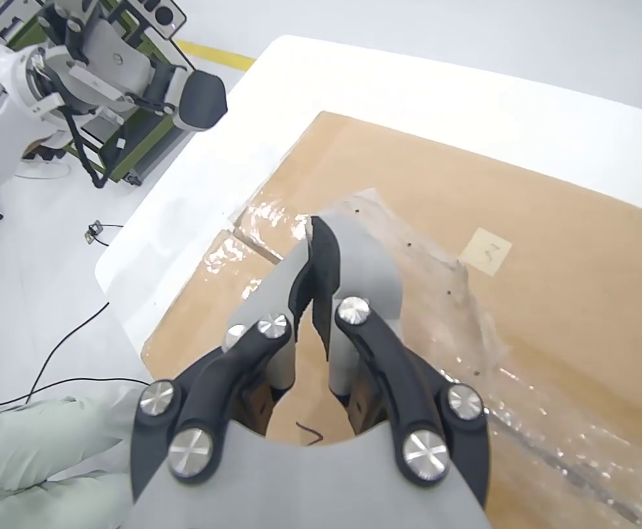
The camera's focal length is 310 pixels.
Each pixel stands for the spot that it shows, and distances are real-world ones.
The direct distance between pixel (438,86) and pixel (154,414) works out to 48cm.
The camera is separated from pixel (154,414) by 7cm.
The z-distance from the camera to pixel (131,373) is 121cm.
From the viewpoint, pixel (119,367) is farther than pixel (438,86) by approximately 84cm.
